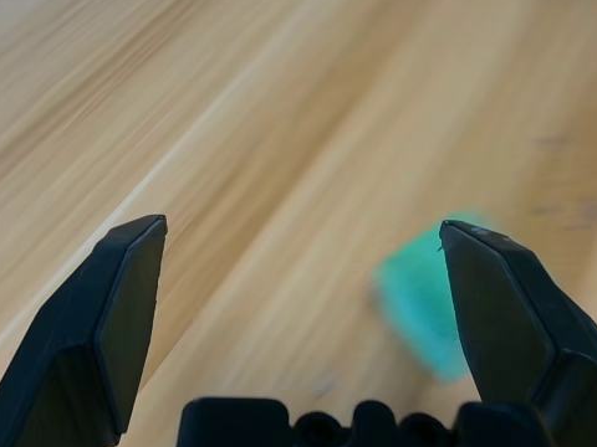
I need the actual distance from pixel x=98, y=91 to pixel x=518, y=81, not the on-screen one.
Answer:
Roughly 10.4 in
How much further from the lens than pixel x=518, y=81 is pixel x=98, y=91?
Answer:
Roughly 3.0 in
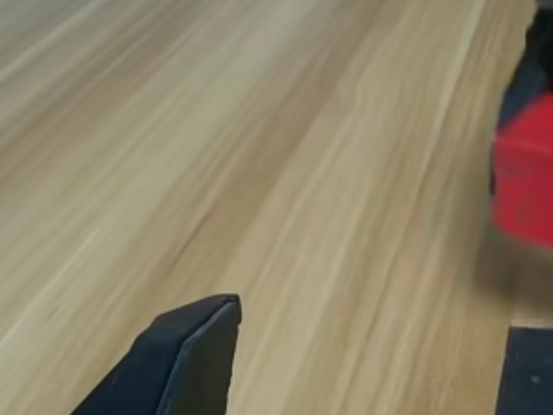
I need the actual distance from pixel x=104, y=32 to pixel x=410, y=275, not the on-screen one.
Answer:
Roughly 17.7 in
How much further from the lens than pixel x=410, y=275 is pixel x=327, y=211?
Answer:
Roughly 2.2 in
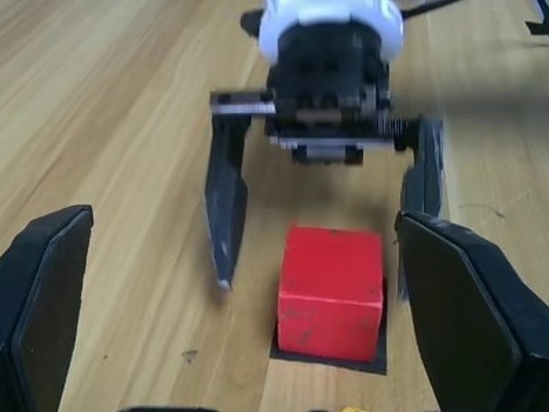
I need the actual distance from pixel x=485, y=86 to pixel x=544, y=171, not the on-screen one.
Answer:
Roughly 3.9 in
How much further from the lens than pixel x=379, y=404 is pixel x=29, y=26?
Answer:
Roughly 12.4 in
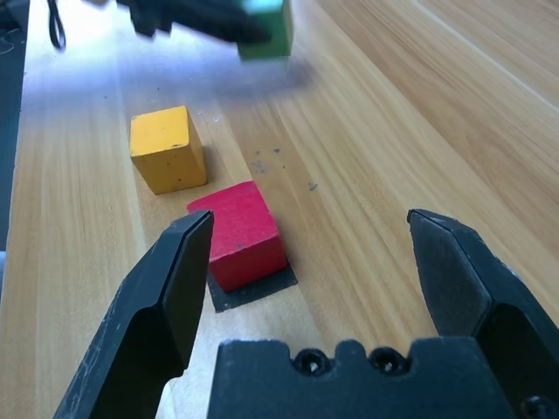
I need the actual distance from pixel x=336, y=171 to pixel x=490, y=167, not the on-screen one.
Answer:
Roughly 3.9 in
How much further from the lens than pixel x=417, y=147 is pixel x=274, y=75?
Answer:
Roughly 2.5 in
